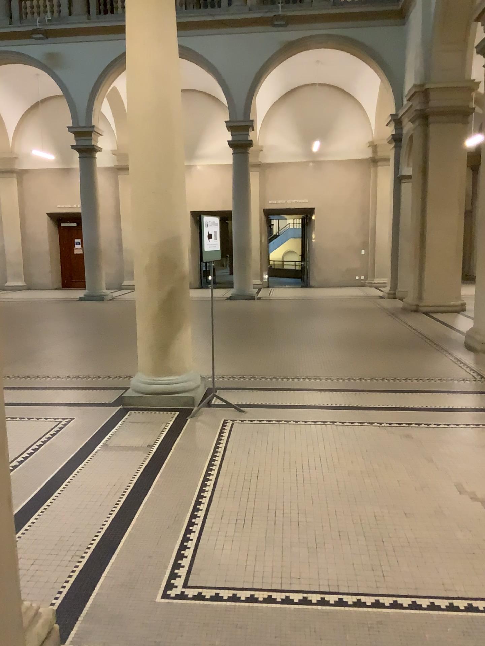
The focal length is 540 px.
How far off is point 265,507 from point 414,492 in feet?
3.11

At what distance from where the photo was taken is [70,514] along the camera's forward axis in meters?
3.11

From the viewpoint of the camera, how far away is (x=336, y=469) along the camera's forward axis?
3688 millimetres

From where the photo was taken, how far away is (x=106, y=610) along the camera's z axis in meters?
2.31

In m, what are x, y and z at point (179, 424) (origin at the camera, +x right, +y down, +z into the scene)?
(-0.54, 0.94, 4.66)

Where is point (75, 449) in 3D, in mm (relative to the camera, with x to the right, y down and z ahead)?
(-1259, 1014, 4074)

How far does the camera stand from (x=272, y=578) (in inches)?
99.0

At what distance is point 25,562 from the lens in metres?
2.64

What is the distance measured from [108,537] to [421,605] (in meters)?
1.59

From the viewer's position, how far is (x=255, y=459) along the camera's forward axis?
389 centimetres

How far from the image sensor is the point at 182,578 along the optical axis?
8.28 ft

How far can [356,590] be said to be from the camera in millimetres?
2412

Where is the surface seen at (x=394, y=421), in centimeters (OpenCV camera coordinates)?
(131, 90, 459)

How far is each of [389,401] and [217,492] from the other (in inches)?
88.3

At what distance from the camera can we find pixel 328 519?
3.03 metres
